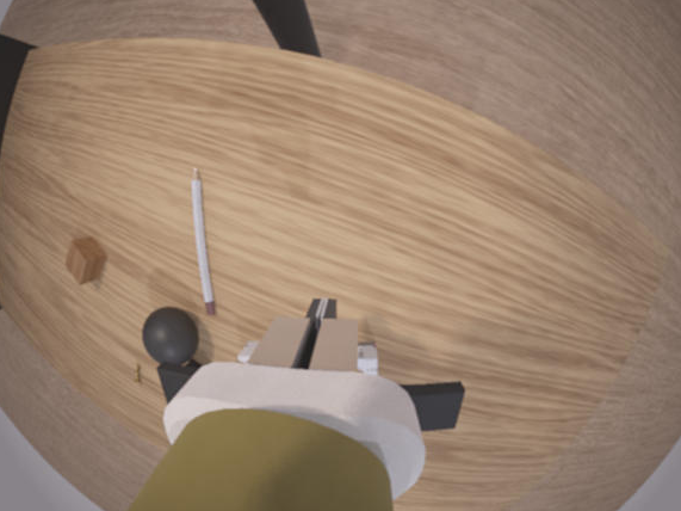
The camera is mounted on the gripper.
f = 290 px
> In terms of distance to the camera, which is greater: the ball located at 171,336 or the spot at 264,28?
the spot at 264,28
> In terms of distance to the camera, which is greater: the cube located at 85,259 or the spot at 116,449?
the spot at 116,449
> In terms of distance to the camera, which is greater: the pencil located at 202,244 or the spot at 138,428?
the spot at 138,428
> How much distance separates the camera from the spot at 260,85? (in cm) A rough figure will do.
approximately 21 cm
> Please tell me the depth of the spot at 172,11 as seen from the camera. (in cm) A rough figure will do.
approximately 81 cm
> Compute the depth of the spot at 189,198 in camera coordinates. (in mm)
approximately 236 mm
